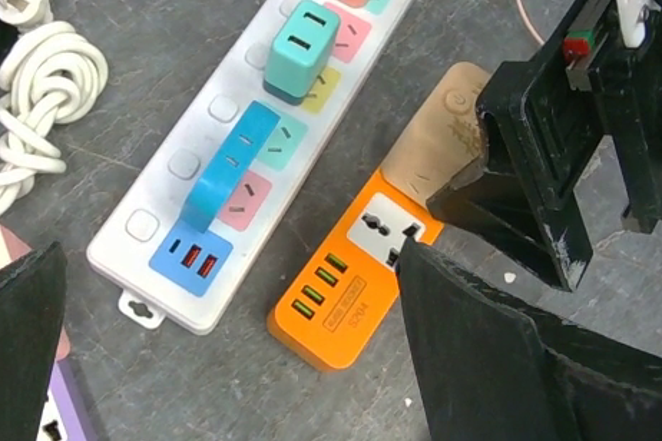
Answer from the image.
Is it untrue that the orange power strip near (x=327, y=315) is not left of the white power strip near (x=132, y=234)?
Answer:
No.
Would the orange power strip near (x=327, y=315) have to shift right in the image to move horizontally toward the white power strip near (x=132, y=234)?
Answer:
No.
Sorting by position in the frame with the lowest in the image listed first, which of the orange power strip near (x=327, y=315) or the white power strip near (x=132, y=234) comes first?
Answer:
The orange power strip.
